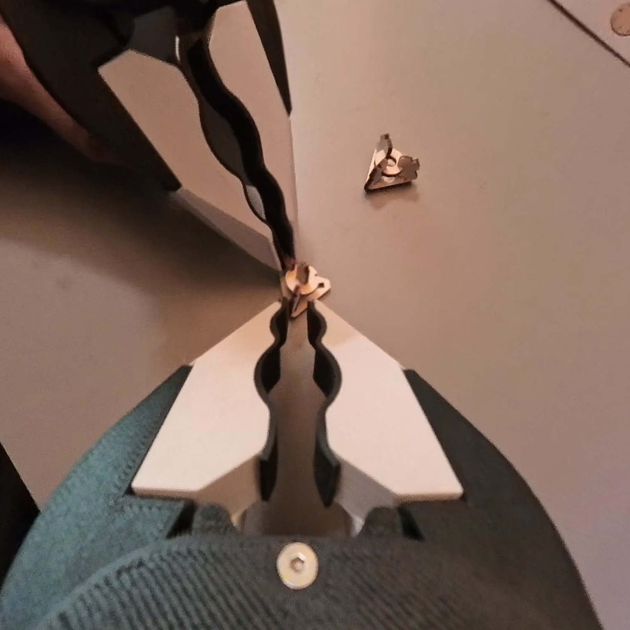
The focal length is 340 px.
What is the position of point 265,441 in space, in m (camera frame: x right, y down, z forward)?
(-0.011, 0.028, 0.072)

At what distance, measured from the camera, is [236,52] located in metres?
0.132

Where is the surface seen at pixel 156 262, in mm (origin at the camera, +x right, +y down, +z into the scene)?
(-88, -29, 184)

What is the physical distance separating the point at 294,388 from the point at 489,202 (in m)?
0.161

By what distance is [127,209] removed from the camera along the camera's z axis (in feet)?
0.625

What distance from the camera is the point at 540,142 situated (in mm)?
228

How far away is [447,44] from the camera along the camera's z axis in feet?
0.802

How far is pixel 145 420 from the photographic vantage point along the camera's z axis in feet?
0.245

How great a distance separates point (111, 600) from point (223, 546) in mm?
16

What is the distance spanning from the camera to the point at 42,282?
17.4cm

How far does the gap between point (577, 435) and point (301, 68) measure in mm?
270

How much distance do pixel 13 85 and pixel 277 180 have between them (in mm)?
110

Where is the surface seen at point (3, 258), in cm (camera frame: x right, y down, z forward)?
(-16.9, -3.0, 17.6)

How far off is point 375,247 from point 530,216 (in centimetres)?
9.8

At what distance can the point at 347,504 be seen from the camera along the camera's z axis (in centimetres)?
7.2

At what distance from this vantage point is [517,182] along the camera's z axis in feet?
0.716

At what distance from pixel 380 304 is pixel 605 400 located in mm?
128

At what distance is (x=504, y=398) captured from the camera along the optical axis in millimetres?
180
